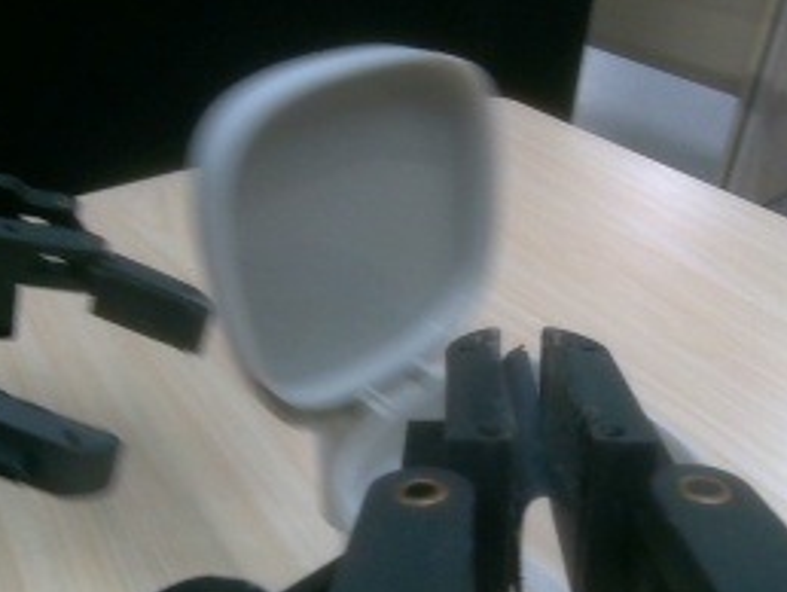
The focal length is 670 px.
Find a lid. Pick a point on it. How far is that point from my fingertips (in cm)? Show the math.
Where the fingertips would meet: pixel (512, 377), depth ≈ 11.2 cm
Lid: pixel (340, 148), depth ≈ 13.1 cm
Ahead = object depth − fingertip depth = 13.1 − 11.2 = 1.9 cm
Right of the fingertips ≈ -3.2 cm
Down from the fingertips ≈ -4.4 cm
Distance = √(ahead² + right² + down²) = √(1.9² + (-3.2)² + (-4.4)²) = 5.8 cm
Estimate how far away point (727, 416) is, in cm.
31.2
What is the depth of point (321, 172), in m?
0.13
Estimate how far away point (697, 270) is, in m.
0.41
